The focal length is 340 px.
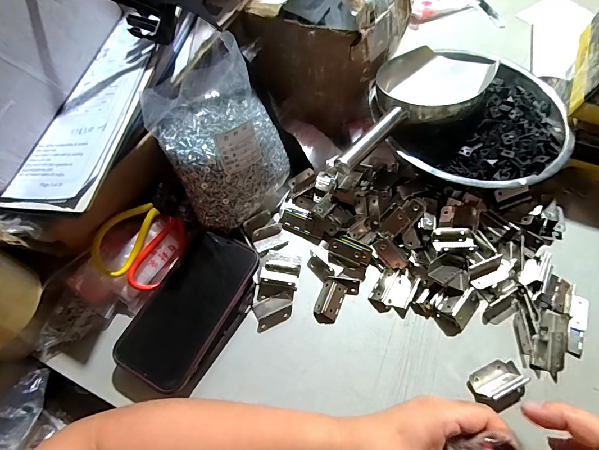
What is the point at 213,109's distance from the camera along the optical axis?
0.35 meters

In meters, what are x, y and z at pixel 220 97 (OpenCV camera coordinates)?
(-0.085, -0.136, 0.360)

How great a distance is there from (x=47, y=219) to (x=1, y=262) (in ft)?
0.16

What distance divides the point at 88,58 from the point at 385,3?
1.112 ft

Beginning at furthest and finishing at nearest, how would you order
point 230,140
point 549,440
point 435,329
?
point 435,329, point 230,140, point 549,440

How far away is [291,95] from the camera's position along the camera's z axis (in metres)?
0.45

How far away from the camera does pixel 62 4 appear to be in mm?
327

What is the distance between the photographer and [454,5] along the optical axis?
0.65 meters

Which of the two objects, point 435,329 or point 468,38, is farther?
point 468,38

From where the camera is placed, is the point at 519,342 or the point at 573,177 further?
the point at 573,177

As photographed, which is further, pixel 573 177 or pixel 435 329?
pixel 573 177

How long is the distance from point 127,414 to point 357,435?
0.597ft

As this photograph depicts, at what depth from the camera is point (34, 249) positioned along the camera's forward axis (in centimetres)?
31.6

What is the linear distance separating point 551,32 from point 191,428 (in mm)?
828

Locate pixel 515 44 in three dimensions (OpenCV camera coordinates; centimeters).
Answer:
(39.2, -32.7, 61.1)

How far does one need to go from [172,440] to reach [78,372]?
157 mm

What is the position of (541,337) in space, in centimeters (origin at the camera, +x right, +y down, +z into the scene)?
(24.9, 11.6, 34.7)

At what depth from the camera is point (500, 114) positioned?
16.49 inches

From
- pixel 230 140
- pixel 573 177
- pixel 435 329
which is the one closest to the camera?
pixel 230 140

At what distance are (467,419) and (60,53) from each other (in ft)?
1.58

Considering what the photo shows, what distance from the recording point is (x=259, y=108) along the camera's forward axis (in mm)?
370

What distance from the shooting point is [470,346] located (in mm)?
354

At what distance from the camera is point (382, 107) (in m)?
0.42
